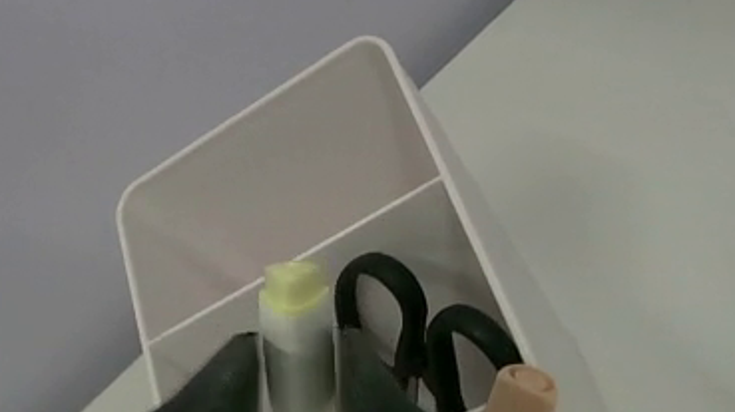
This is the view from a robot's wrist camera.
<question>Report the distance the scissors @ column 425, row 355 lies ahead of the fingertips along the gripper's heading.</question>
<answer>18 mm</answer>
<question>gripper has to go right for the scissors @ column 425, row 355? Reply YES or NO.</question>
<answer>YES</answer>
